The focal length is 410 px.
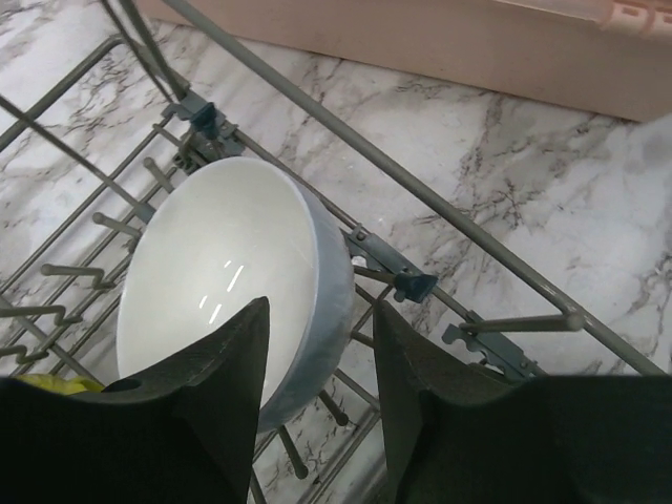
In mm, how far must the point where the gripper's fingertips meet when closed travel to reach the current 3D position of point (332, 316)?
5

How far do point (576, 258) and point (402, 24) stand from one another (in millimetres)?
196

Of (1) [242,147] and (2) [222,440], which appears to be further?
(1) [242,147]

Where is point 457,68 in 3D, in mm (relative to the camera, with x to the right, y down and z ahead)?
(81, -130, 283)

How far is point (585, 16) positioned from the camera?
7.71 inches

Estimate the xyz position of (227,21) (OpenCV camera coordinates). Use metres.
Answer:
(-0.079, -0.166, 0.288)

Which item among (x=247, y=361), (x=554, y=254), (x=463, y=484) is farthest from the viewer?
(x=554, y=254)

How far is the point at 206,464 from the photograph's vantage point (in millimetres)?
83

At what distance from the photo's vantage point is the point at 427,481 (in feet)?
0.224

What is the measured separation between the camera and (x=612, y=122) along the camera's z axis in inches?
12.15

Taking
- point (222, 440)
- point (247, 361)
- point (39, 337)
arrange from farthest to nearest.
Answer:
1. point (39, 337)
2. point (247, 361)
3. point (222, 440)

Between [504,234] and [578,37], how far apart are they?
0.125 metres

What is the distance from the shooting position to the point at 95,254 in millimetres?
276

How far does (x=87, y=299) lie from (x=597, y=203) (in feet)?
1.186

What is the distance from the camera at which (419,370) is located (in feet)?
0.275

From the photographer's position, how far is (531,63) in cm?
25.5

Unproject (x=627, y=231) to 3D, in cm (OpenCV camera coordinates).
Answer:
(20.7, -1.8, 29.3)

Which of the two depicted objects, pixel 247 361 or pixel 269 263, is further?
pixel 269 263

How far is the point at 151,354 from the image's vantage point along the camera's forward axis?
0.623 ft

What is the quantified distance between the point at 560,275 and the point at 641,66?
134 mm

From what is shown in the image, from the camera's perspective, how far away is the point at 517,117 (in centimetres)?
30.7

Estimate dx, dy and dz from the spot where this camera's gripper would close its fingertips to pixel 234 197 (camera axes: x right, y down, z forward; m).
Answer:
(-0.041, -0.046, 0.039)

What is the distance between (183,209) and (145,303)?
49 millimetres

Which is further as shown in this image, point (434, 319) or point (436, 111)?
point (436, 111)

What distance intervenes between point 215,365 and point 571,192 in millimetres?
294

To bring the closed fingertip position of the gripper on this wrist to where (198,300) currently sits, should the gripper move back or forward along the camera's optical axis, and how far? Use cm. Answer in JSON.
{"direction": "forward", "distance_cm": 5.7}

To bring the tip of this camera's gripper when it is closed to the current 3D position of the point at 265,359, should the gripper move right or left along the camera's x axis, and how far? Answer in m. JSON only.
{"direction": "left", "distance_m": 0.020}
